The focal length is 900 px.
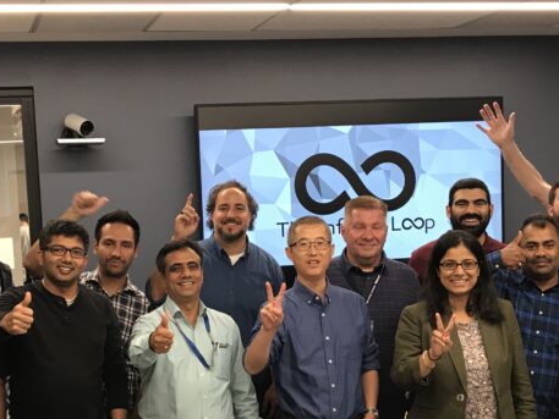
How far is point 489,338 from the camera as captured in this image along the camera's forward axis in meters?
3.45

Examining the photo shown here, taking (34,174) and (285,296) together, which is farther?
(34,174)

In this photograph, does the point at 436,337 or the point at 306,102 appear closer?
the point at 436,337

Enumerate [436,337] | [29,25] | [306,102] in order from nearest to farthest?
1. [436,337]
2. [29,25]
3. [306,102]

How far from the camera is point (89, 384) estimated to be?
10.5 ft

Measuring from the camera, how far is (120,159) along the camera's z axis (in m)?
5.62

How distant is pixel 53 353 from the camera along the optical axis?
124 inches

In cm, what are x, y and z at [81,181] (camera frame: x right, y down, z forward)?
(-122, -17, 553)

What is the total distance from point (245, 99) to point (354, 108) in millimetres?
711

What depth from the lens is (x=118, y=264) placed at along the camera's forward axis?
145 inches

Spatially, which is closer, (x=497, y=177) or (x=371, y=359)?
(x=371, y=359)

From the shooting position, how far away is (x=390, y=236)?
604 cm

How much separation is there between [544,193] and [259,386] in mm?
2051

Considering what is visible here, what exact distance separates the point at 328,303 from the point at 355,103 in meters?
2.69

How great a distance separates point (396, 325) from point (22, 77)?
9.35 feet

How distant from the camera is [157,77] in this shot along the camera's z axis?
18.8 feet

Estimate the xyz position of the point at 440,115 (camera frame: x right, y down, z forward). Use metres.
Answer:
(1.05, -0.61, 6.16)

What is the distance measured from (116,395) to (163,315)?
14.4 inches

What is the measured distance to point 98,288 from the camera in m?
3.75

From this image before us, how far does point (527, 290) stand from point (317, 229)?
3.15ft

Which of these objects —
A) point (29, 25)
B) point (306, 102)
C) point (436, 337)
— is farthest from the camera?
point (306, 102)

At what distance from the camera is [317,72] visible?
6.04 meters

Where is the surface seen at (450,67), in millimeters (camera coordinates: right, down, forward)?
(1137, -937, 6328)
